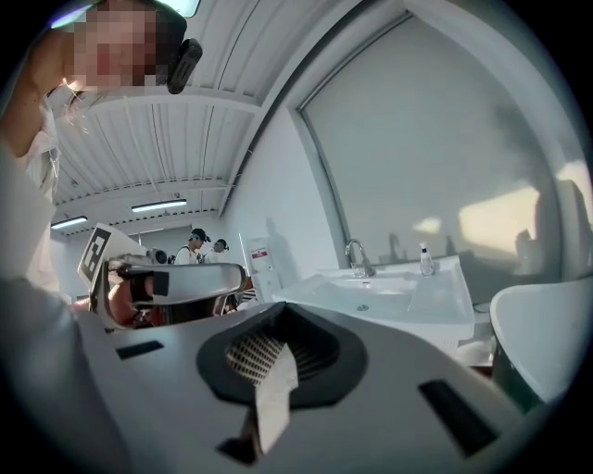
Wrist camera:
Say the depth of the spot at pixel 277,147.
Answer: 4.8 feet
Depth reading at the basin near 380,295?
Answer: 2.1 feet
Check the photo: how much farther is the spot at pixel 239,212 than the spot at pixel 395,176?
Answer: 6.9 feet
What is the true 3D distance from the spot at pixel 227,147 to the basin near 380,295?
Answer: 8.7 feet
